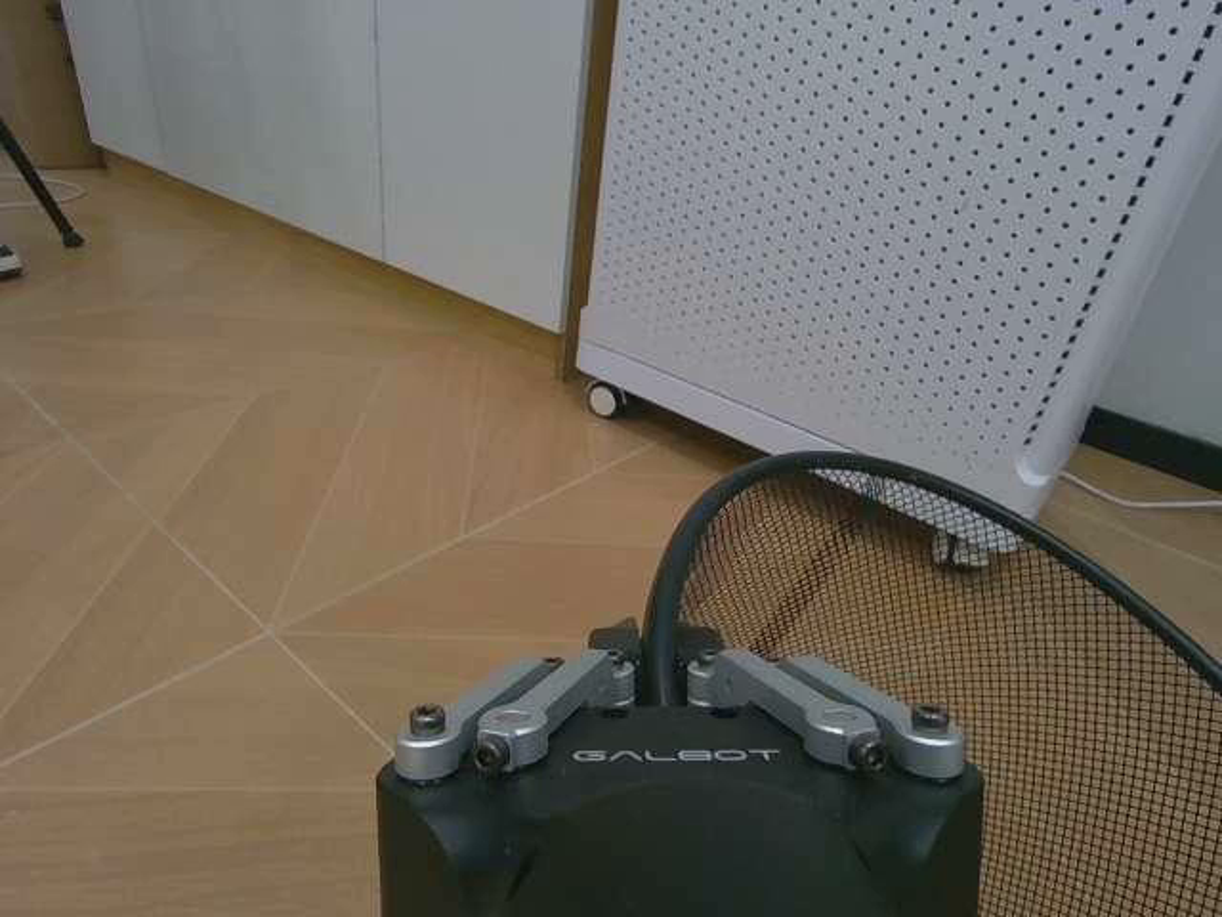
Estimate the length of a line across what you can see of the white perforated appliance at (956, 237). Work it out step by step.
Actual size: about 54.3 cm
Opposite edges: (602, 195), (1156, 262)
Size in pixels = sqrt((1156 - 602)^2 + (262 - 195)^2) = 558 px
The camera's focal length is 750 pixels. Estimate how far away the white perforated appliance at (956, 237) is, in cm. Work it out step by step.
Depth = focal length * actual size / size in pixels = 750 * 54.3 / 558 = 73.0 cm
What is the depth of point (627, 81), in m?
0.80
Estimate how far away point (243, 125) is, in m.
1.38
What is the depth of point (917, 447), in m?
0.73
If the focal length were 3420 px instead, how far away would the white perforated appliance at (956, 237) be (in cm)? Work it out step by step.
Depth = focal length * actual size / size in pixels = 3420 * 54.3 / 558 = 332.8 cm
